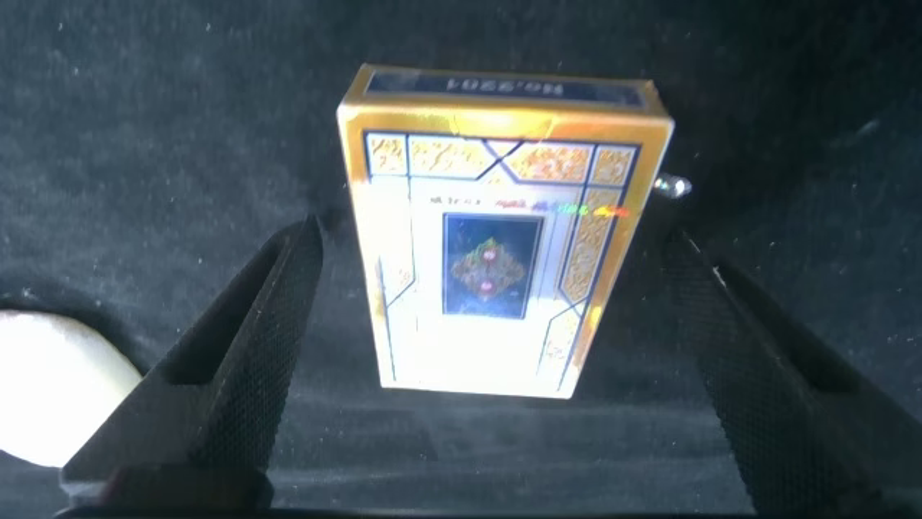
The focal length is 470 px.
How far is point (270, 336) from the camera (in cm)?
9.4
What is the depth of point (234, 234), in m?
0.13
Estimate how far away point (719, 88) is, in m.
0.10
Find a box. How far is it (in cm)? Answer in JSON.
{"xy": [504, 160], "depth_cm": 9.2}
